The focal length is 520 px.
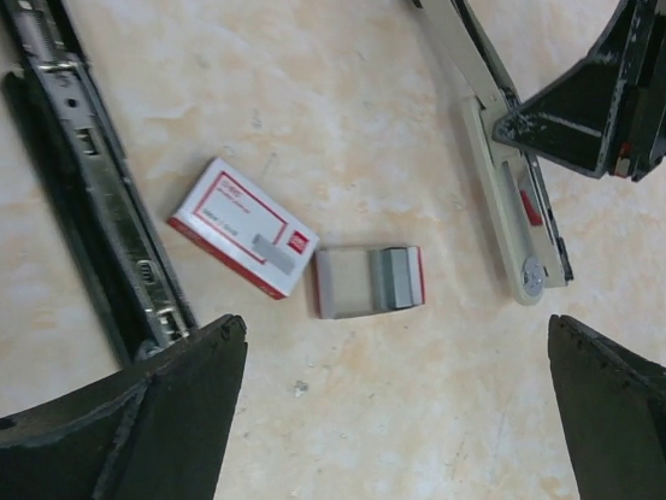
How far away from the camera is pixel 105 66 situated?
9.81 inches

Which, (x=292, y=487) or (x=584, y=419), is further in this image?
(x=292, y=487)

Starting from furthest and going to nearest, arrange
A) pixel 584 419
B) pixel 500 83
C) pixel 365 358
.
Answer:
1. pixel 500 83
2. pixel 365 358
3. pixel 584 419

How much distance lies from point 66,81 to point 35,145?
2.9 cm

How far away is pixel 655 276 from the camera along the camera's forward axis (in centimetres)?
52.8

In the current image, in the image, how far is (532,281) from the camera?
35.8cm

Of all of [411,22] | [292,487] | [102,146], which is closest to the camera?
[102,146]

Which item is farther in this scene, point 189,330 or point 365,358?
point 365,358

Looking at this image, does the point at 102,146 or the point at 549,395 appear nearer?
the point at 102,146

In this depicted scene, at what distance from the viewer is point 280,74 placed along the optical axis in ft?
0.980

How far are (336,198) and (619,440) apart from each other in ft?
0.759

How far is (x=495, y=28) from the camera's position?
0.417m

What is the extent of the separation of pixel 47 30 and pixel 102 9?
45 millimetres

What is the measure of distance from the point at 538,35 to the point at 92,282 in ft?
1.370

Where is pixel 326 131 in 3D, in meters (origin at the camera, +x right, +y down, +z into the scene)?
(-0.003, -0.069, 0.311)

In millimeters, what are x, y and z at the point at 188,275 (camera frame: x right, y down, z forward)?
(-68, 12, 257)

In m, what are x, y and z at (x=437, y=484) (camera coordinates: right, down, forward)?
(0.068, 0.151, 0.325)

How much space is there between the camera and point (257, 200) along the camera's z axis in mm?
267

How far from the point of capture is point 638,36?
235 millimetres

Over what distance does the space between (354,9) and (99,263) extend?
0.222m

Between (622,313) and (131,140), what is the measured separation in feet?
1.479

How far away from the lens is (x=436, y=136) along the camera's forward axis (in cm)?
36.2

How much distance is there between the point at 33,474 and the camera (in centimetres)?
6.7
